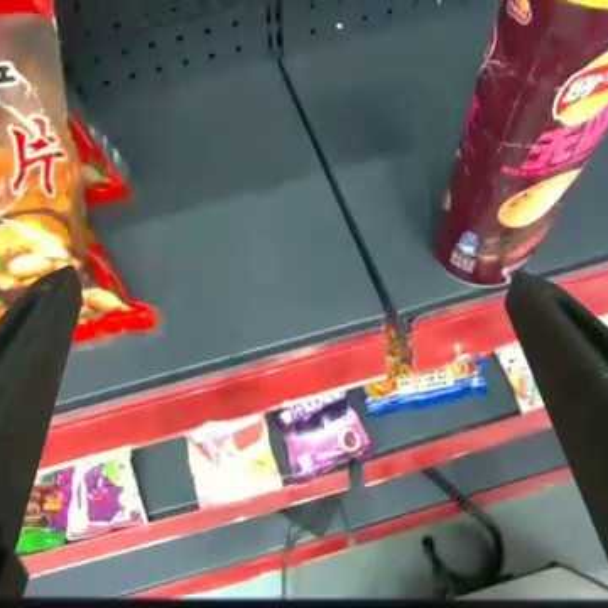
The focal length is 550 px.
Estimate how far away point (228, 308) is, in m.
0.387
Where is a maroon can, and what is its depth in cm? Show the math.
Position in the image: (546, 137)
Edge pixels: (476, 84), (592, 153)
Apparent span = sqrt((592 - 476)**2 + (153 - 84)**2) = 135 px
Physical span ~ 6.9 cm
Depth = focal length * physical span / apparent span = 550 * 6.9 / 135 = 28.1 cm
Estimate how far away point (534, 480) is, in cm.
110.5
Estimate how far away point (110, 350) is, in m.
0.380
